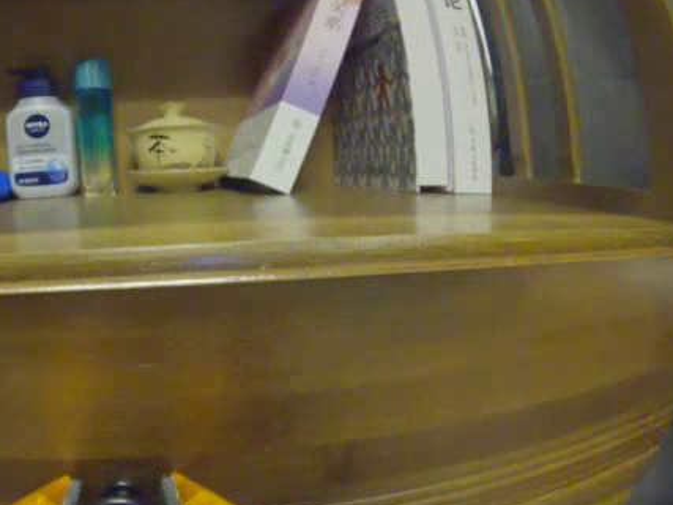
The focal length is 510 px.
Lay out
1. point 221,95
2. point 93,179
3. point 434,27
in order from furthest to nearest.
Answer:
point 221,95 → point 93,179 → point 434,27

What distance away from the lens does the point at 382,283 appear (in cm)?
13.8

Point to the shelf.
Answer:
(147, 235)

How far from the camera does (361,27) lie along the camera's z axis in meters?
0.383

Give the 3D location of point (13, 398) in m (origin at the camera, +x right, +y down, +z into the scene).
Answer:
(-0.081, 0.044, 0.107)

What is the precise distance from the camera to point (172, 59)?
42.4 centimetres

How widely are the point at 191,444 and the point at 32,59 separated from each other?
1.414 ft

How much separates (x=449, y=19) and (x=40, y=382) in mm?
373

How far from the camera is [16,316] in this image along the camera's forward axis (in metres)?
0.105

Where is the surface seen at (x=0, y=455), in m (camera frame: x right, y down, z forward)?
(-0.087, 0.066, 0.106)

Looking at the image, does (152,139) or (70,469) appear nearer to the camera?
(70,469)

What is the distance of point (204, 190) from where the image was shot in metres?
0.394

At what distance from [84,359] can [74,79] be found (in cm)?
35.8

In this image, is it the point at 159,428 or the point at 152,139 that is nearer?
the point at 159,428

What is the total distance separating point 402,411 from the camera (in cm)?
14.6

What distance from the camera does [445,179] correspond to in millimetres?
361

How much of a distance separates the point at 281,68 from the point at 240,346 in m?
0.296

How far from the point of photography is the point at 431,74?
1.128 feet
